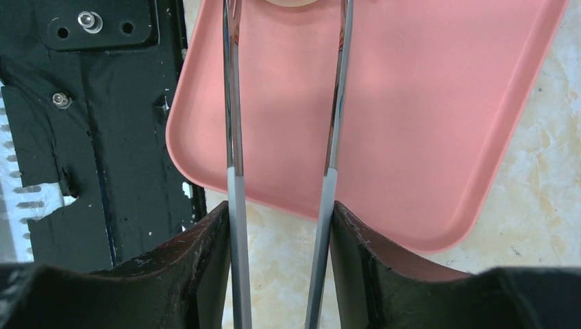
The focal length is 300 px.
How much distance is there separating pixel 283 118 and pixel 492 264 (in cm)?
19.4

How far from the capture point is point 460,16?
0.646 ft

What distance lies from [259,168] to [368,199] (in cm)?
8.1

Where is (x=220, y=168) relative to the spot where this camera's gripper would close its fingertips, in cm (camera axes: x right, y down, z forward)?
(-4.4, -1.9, 5.6)

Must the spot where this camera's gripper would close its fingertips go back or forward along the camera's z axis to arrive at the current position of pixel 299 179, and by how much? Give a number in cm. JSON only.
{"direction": "forward", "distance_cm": 6.0}

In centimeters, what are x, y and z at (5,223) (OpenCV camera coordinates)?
(-19.6, 3.9, 20.1)

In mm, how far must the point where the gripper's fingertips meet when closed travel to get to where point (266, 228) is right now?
72

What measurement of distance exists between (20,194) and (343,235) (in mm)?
224

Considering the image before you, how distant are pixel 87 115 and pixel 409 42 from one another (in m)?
0.220

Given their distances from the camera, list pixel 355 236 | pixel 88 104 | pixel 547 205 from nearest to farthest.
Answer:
1. pixel 355 236
2. pixel 88 104
3. pixel 547 205

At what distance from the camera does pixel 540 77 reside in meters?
0.208

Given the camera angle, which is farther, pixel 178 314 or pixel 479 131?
pixel 479 131

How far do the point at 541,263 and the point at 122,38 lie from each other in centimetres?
34.1

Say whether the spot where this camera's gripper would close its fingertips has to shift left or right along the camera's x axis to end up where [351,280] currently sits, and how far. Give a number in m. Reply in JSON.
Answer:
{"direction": "right", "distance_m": 0.022}

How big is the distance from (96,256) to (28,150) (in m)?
0.084

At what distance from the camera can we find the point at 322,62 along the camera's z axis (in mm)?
198

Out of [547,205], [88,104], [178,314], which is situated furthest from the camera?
[547,205]

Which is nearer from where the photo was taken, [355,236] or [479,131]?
[355,236]

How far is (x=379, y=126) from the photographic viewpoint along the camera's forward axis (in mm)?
206

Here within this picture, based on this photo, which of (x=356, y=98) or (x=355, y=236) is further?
(x=356, y=98)

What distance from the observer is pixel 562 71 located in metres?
0.207

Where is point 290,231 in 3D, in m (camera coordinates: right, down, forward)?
(0.000, 0.047, 0.217)

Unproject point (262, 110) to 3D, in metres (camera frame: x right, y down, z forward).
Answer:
(-0.019, -0.038, 0.201)

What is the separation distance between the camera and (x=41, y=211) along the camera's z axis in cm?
20.1

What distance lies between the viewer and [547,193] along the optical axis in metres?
0.219

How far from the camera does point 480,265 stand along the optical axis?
0.225 m

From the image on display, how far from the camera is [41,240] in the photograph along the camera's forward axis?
20.3 cm
